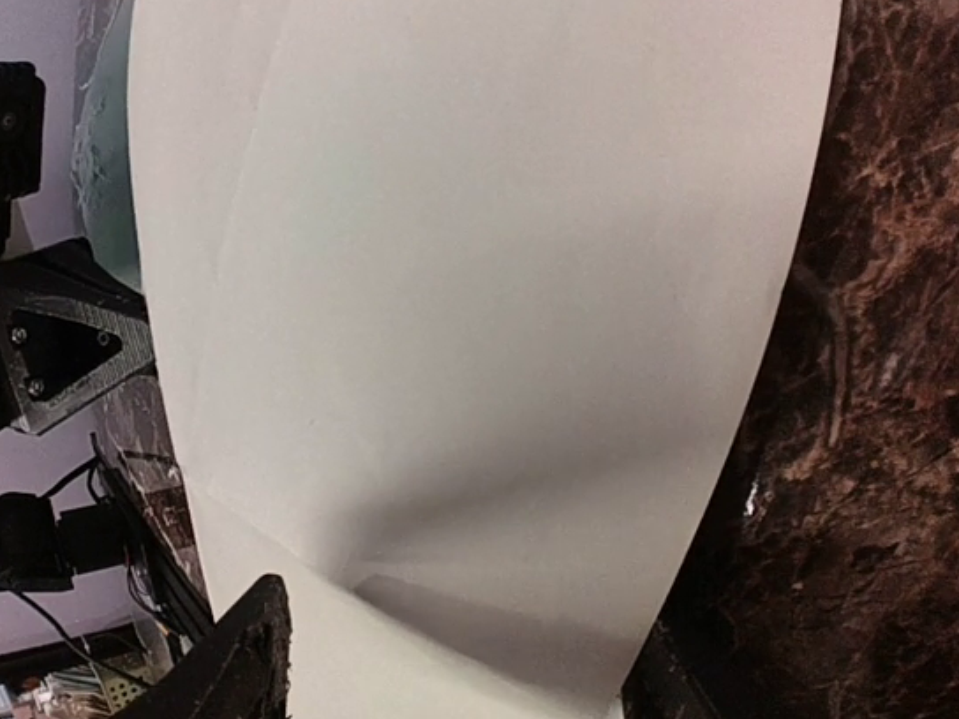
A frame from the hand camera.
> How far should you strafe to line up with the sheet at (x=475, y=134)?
right: 3 millimeters
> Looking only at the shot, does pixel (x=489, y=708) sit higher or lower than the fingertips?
lower
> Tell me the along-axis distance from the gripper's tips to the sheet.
39 millimeters
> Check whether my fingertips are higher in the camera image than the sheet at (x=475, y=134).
no
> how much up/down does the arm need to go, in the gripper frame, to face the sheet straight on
up: 69 millimeters
